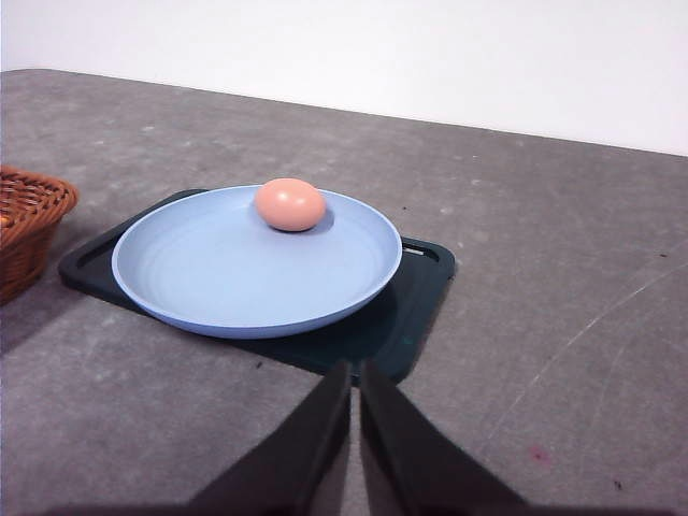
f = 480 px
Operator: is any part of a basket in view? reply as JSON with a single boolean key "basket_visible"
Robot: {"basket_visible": true}
Operator: What's the distance from my viewpoint to the grey table at (538, 269)?
Robot: about 39.3cm
Operator: Give me the range from the camera to the spot at (596, 124).
Robot: about 65.6cm
Operator: what is distance of the spot at (644, 52) to the camera
Robot: about 59.8cm
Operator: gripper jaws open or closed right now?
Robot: closed, or nearly so
Operator: Determine whether the spot at (144, 432) is positioned at a distance of less than 40cm from the camera. (yes/no)
Robot: yes
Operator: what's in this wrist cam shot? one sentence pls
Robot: A light blue plate with a pinkish-brown egg-shaped object on it sits on a dark tray on a grey surface, with part of a woven basket at the left edge and the gripper tips at the bottom.
